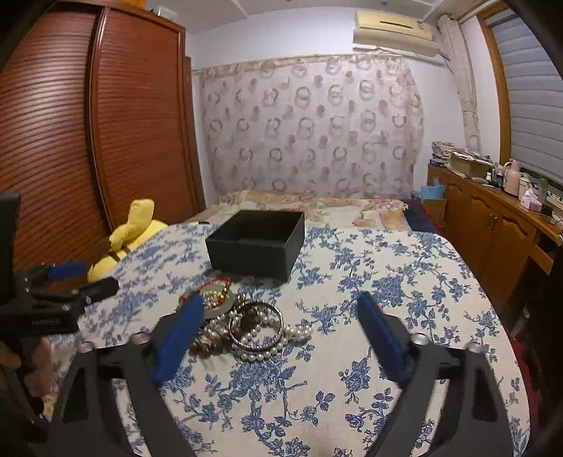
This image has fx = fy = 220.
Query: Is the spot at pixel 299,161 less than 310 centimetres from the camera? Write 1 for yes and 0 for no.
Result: 1
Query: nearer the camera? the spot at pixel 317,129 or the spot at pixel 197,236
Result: spot at pixel 197,236
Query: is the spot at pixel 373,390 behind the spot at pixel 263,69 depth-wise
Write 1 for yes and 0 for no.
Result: 0
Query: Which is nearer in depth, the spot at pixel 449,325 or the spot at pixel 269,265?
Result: spot at pixel 449,325
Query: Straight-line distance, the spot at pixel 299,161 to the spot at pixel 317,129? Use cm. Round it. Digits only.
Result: 37
